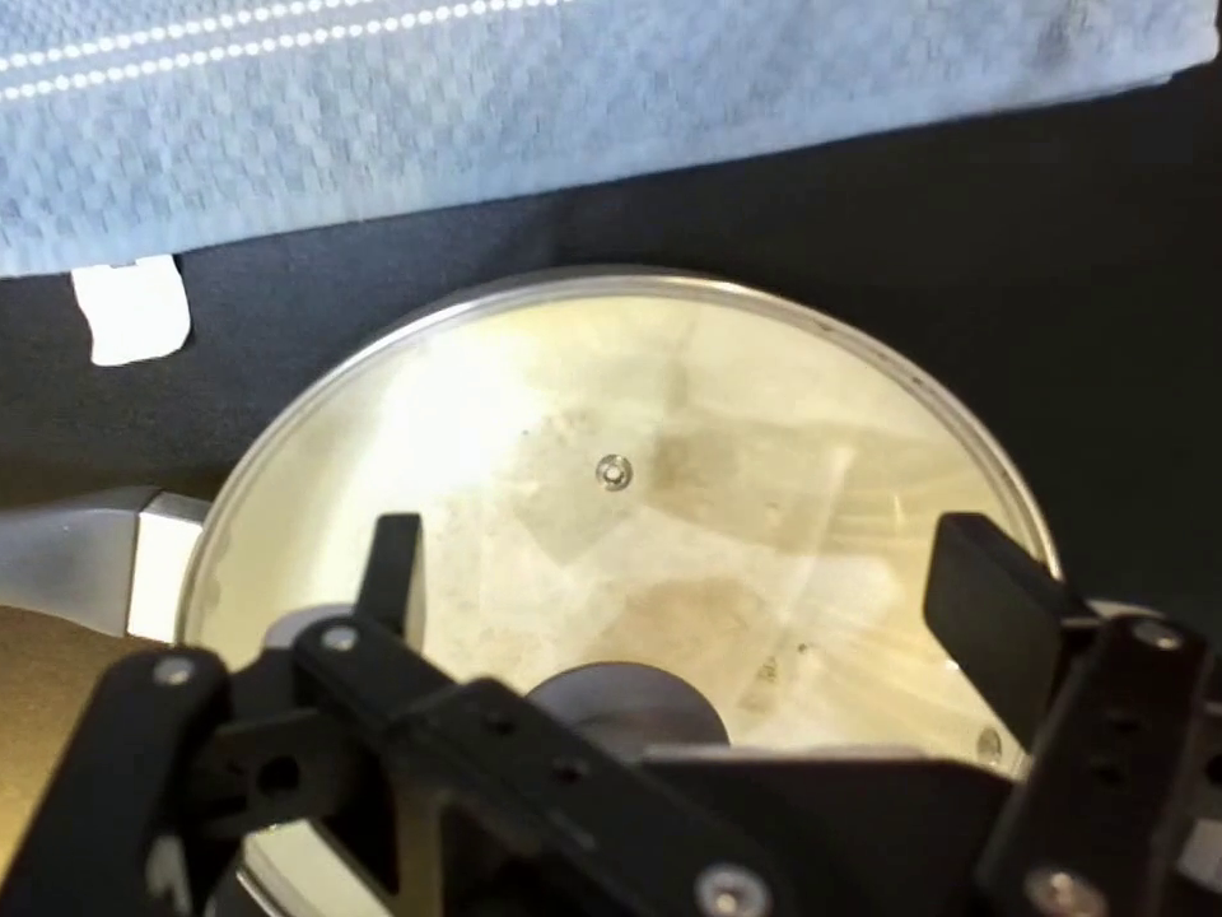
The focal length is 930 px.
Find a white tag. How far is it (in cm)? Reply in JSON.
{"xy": [135, 308], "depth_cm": 32.1}
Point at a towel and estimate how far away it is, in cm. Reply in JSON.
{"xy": [513, 129], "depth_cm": 29.8}
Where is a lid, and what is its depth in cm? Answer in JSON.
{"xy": [628, 383], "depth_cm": 32.6}
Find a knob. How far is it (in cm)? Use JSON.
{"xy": [630, 698], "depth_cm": 24.9}
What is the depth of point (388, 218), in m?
0.309
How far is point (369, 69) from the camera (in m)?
0.293
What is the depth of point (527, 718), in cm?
9.3
